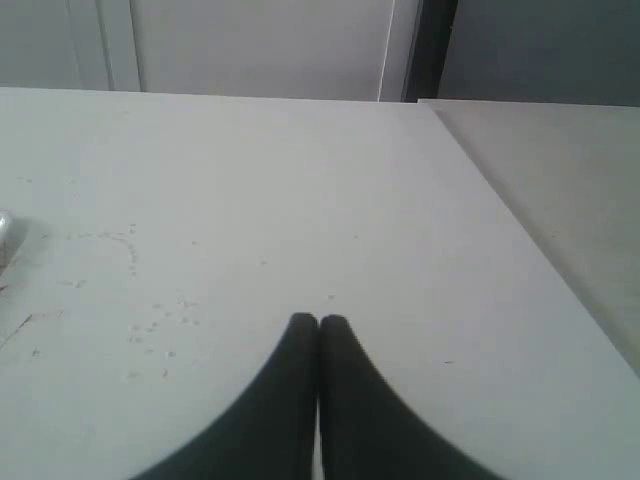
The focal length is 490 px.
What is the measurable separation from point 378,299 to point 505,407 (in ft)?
0.383

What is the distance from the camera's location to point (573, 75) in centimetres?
110.7

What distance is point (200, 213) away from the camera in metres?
0.473

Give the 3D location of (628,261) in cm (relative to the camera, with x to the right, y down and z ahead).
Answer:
(29.0, 4.0, 46.6)

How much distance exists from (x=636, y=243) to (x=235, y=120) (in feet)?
1.597

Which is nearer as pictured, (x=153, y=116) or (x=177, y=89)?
(x=153, y=116)

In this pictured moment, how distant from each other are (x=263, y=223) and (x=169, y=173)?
5.46 inches

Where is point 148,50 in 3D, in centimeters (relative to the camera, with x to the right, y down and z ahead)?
(-39.9, -39.4, 116.6)

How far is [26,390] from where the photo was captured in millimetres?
300

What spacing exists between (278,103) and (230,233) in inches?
13.21

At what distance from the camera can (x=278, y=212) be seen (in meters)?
0.484

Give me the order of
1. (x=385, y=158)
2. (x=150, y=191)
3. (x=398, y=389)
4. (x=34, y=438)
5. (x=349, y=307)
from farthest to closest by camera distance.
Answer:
1. (x=385, y=158)
2. (x=150, y=191)
3. (x=349, y=307)
4. (x=398, y=389)
5. (x=34, y=438)

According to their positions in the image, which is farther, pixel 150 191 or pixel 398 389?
pixel 150 191

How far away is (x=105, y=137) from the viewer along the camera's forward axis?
59.4 centimetres

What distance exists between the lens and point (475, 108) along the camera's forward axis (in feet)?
2.566

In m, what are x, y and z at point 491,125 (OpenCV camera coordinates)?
(0.254, -0.136, 0.728)

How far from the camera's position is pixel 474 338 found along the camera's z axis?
0.361 m

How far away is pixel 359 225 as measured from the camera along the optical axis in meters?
0.474

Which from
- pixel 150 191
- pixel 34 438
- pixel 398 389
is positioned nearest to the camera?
pixel 34 438

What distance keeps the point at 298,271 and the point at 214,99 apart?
40.5 centimetres

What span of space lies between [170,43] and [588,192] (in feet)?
3.140

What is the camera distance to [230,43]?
1.166 metres

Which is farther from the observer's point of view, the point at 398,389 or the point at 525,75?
the point at 525,75
